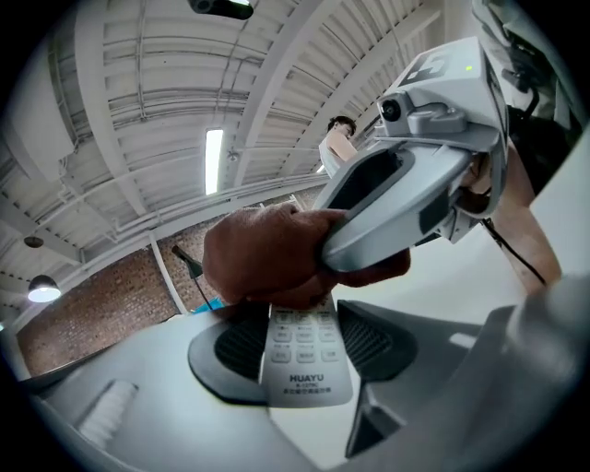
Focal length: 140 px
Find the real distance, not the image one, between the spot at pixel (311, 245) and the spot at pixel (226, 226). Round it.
6 cm
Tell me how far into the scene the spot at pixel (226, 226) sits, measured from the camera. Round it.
9 cm
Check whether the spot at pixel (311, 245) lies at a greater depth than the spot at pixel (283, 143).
No
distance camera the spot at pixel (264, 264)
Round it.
8 cm
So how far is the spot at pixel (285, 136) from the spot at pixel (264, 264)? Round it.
335 cm
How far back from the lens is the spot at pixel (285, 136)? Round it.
268 cm
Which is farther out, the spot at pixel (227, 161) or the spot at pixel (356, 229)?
The spot at pixel (227, 161)
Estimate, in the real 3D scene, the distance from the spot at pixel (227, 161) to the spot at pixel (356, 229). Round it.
307 cm
